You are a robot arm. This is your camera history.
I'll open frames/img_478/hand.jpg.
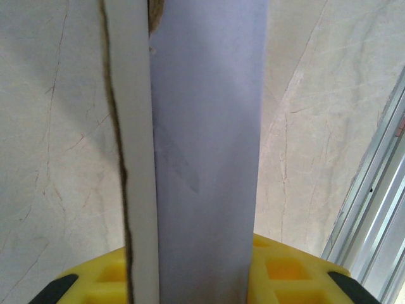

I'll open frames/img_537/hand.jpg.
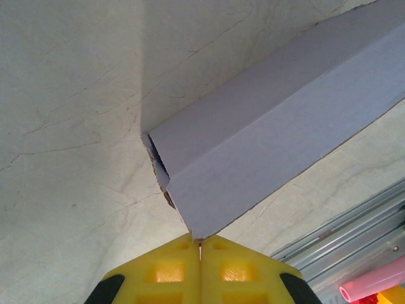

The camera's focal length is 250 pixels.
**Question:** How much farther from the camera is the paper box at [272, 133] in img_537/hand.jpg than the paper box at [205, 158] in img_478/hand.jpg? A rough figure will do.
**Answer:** 30 millimetres

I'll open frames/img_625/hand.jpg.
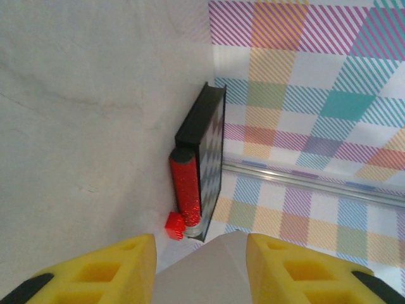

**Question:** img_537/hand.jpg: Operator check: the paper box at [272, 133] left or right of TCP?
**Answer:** right

